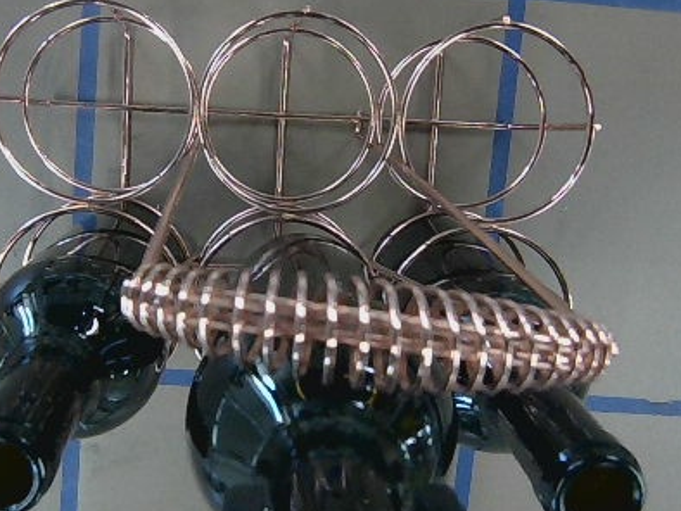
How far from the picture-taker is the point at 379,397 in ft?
0.651

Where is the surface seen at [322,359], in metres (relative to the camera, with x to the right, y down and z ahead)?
(-0.004, 0.021, 0.158)

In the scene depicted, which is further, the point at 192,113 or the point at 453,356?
the point at 192,113

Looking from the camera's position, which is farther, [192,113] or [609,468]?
[192,113]

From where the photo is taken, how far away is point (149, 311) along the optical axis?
145 mm

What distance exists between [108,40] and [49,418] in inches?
10.78

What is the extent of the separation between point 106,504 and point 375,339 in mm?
391

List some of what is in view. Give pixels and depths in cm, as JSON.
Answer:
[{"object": "braided handle", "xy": [365, 320], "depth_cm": 14.3}]

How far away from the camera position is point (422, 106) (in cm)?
45.8

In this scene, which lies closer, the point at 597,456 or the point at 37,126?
the point at 597,456

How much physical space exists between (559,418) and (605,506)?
1.17 inches

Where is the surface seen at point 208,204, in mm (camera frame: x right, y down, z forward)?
(-76, -29, 452)

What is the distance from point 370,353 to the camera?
14.7 centimetres

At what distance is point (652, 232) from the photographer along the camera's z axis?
0.486 meters

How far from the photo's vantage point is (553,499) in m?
0.232

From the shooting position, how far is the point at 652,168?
1.573 ft

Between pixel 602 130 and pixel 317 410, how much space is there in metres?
0.343

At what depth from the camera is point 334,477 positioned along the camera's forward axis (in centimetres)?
15.7
